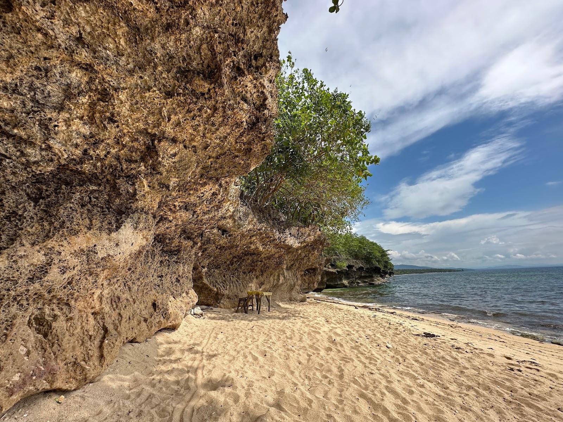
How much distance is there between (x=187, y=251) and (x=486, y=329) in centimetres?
1338

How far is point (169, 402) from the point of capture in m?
3.84

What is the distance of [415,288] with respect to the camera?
3944 centimetres

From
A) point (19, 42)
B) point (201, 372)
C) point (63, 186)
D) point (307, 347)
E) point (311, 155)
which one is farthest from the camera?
point (311, 155)

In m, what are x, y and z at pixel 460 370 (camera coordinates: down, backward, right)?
(3.54, -5.66, 3.96)

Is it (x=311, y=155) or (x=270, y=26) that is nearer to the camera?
(x=270, y=26)

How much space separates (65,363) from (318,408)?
371 cm

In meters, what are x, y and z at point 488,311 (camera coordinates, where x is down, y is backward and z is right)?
(6.44, -16.42, 13.31)

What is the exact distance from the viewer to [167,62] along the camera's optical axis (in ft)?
11.1

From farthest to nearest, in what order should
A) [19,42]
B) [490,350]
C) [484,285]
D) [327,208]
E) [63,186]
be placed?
[484,285]
[327,208]
[490,350]
[63,186]
[19,42]

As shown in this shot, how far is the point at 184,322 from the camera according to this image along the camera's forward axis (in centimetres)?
754

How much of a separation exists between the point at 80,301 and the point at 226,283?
7.31 meters

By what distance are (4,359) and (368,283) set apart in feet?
172

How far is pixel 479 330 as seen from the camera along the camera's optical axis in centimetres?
1111

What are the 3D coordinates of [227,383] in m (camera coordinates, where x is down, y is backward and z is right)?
(2.97, -4.39, -0.92)

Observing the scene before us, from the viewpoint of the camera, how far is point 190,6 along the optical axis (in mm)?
3105

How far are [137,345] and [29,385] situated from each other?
2089 millimetres

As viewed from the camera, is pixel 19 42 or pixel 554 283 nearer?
pixel 19 42

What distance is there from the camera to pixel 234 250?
1025 cm

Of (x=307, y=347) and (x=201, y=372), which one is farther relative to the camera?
(x=307, y=347)

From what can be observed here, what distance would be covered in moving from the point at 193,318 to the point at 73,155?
636 centimetres

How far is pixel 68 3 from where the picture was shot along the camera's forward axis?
8.57 ft

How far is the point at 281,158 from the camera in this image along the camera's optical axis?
10.7 metres
